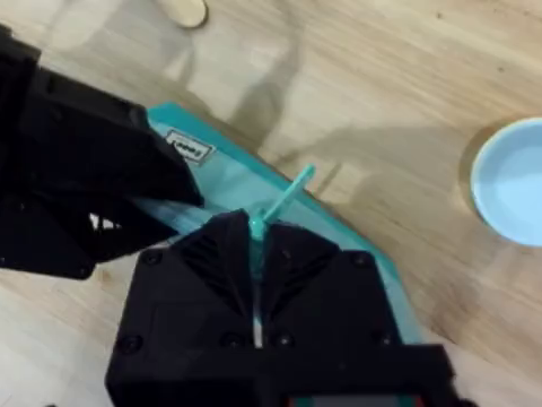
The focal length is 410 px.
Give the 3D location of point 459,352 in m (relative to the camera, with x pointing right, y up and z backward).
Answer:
(0.129, -0.103, -0.292)

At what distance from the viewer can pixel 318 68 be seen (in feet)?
0.950

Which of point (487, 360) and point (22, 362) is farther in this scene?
point (22, 362)

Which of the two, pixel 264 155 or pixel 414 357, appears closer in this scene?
pixel 414 357

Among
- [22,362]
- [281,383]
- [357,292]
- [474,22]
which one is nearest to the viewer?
[281,383]

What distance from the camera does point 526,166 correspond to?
0.884ft

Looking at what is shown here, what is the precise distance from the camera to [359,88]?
28.7cm

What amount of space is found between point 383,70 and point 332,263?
18.8cm

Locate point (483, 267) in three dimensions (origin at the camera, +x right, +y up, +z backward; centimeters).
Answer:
(14.3, -4.3, -28.6)

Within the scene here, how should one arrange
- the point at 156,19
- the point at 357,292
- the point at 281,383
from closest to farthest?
the point at 281,383 < the point at 357,292 < the point at 156,19

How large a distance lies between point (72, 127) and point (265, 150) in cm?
15.6

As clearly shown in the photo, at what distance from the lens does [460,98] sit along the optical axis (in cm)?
27.9

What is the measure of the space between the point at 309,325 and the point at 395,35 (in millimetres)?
233

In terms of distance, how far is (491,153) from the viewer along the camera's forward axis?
0.876ft

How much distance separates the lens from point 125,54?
307 millimetres

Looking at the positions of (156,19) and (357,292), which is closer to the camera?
(357,292)

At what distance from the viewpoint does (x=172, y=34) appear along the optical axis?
0.301 m

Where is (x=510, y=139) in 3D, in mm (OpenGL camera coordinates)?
(151, 40, -266)

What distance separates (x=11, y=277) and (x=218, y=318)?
29.2 cm

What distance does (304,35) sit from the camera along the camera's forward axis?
28.9cm

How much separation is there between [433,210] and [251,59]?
0.543 feet

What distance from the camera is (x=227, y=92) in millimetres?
299

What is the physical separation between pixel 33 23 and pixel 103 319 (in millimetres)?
240
